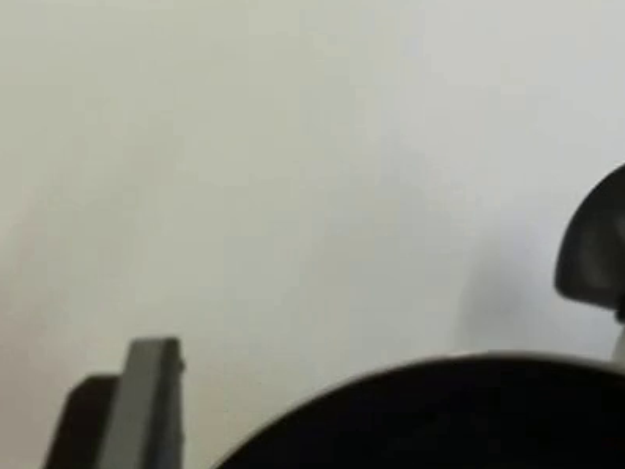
From the viewpoint of this photo, the point at (x=59, y=177) is 567 millimeters away.
The camera depth at the point at (x=16, y=436) is 519 millimeters.
The estimated depth of the point at (x=444, y=33) from the camera is 531 millimeters.
The point at (x=133, y=8) is at a depth of 593 millimeters.
The point at (x=378, y=74) is at a depth of 534 millimeters.
